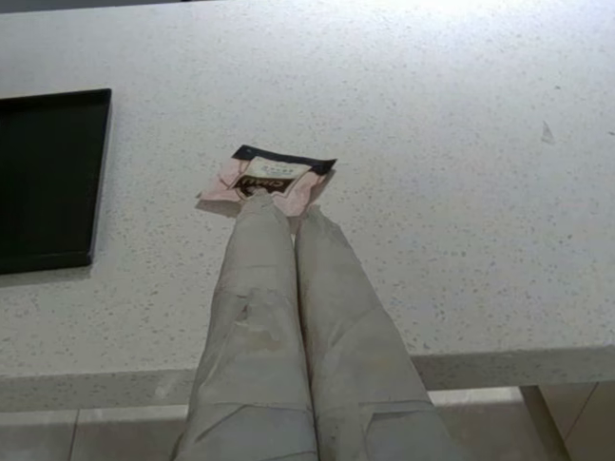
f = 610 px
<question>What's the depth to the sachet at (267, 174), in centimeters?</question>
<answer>roughly 49.8 cm</answer>
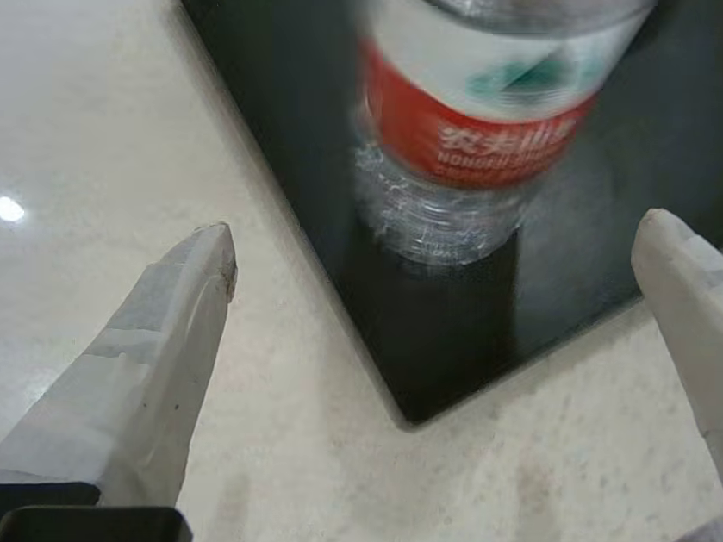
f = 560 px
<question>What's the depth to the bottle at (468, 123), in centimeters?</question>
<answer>roughly 13.8 cm</answer>
